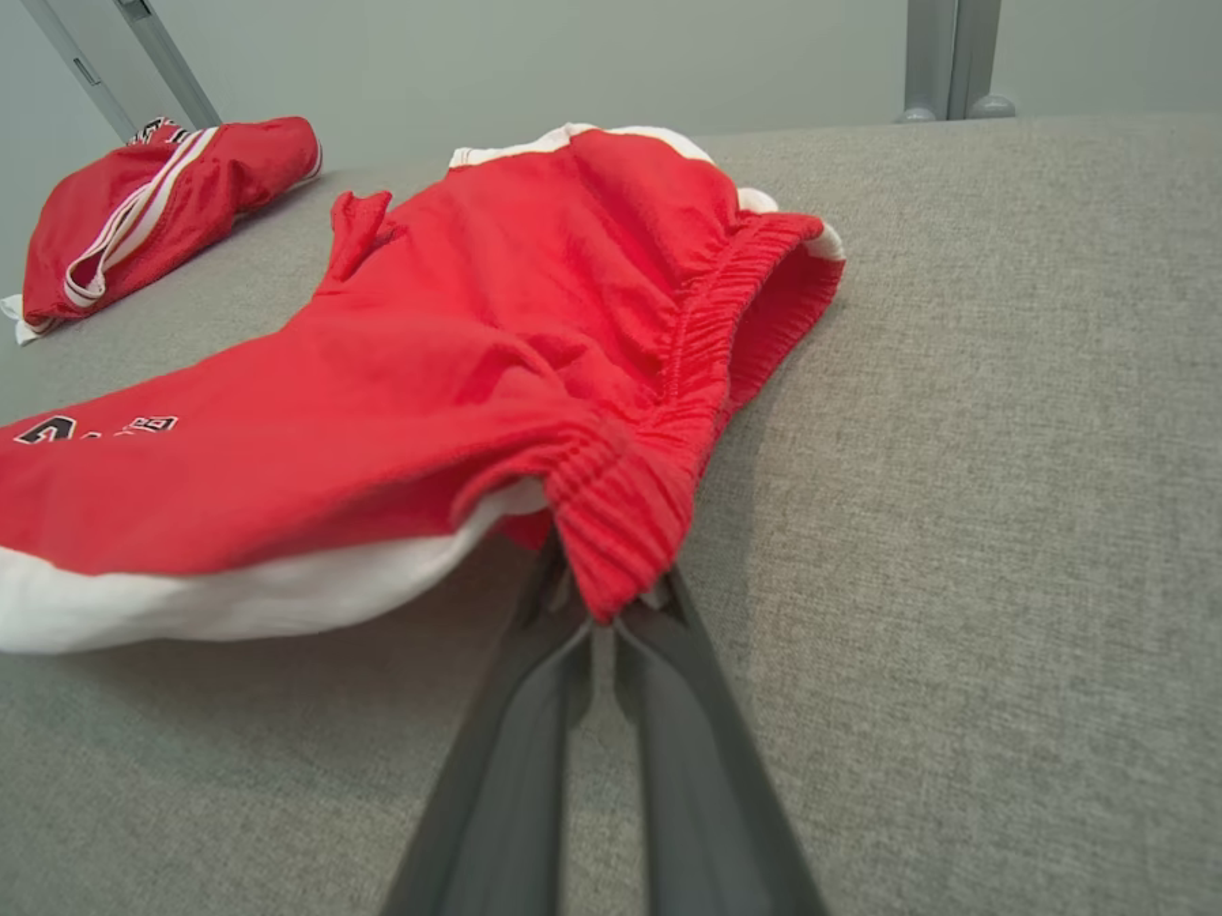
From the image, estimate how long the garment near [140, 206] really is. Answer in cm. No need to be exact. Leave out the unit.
20

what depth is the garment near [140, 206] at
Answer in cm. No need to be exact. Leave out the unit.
42

